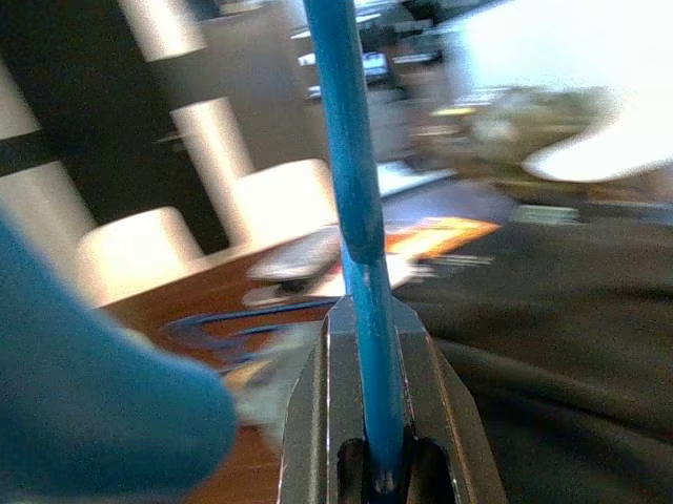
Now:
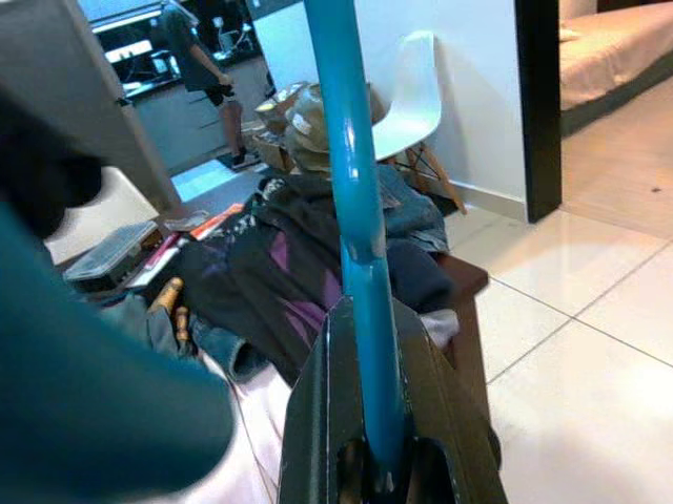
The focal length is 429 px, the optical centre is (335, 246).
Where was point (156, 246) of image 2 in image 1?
hidden
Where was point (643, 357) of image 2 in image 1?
out of view
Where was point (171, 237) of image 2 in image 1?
hidden
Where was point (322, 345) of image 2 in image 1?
on the gripper
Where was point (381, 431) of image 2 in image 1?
on the gripper
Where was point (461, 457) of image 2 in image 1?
on the gripper
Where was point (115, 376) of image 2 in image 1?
on the gripper
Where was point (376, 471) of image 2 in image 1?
on the gripper
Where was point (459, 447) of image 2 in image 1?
on the gripper
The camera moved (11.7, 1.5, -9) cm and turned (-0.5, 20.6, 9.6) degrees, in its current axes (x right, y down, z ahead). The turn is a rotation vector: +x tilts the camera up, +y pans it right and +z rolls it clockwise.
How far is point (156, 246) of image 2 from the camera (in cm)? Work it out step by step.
Match in image 1: hidden, so can't triangulate
Estimated depth: about 74.2 cm
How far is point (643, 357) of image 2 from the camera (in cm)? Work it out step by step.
Match in image 1: out of view, so can't triangulate
Estimated depth: about 106.5 cm
